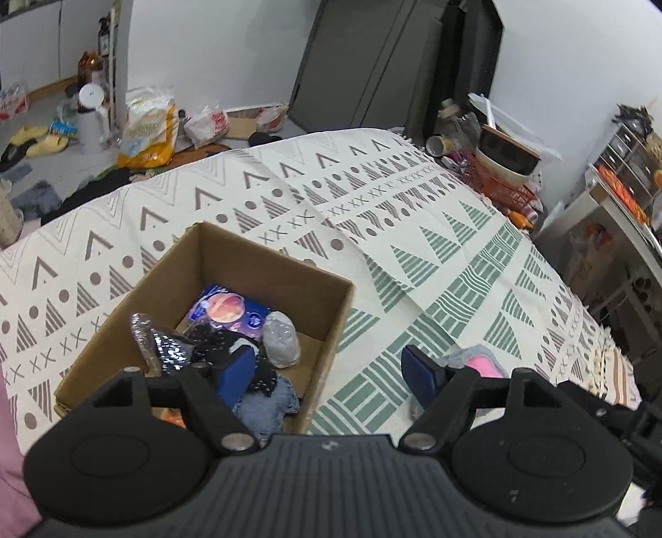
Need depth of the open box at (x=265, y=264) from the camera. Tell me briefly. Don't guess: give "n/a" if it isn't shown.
I'd say 26.8 cm.

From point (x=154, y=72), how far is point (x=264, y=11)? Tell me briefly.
The distance is about 55.4 cm.

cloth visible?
Yep

